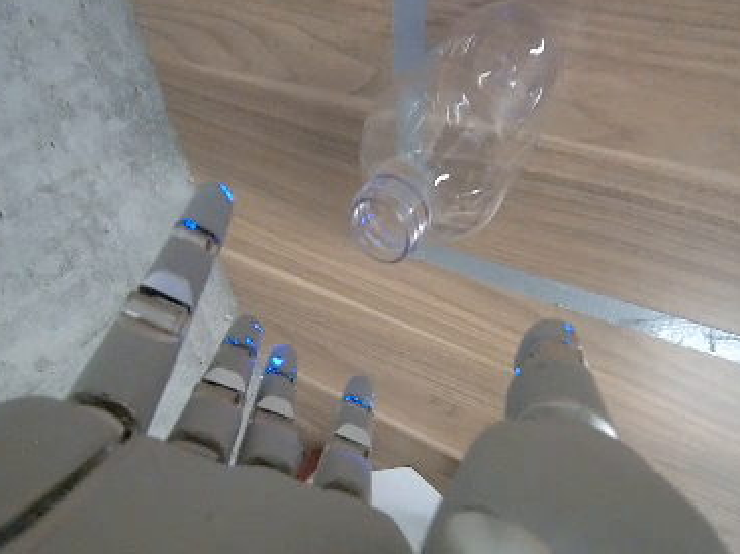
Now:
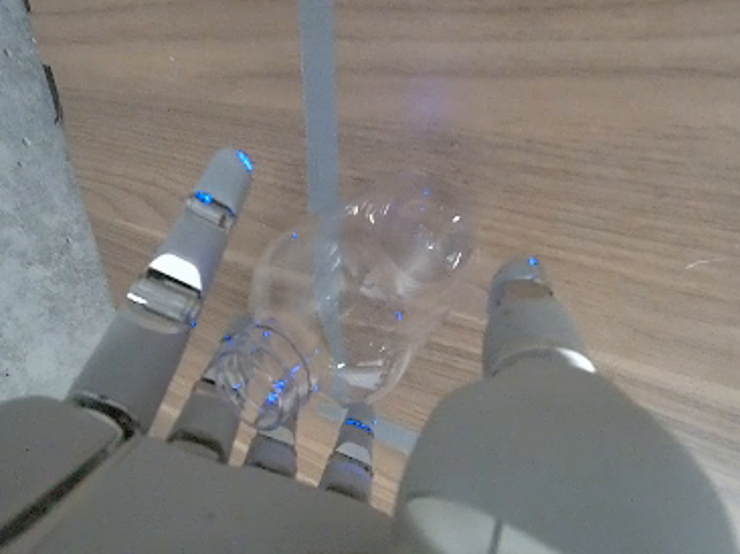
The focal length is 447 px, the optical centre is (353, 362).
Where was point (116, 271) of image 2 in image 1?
[183, 120]
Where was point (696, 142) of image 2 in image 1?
out of view
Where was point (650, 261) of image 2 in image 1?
out of view
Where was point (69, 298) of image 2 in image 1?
[145, 152]
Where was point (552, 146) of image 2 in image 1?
out of view
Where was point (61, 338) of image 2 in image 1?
[144, 193]
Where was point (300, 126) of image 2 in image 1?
out of view
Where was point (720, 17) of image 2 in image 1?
out of view
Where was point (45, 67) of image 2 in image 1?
out of view
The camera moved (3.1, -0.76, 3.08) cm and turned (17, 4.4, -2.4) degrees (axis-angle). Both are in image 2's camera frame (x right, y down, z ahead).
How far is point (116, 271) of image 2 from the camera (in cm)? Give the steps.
Same point in image 1: (183, 120)
Lens distortion: small, but non-square pixels can throw off triangulation
Estimated depth ≈ 37.2 cm
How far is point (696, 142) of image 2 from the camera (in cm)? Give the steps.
Same point in image 1: out of view, so can't triangulate
Estimated depth ≈ 15.7 cm
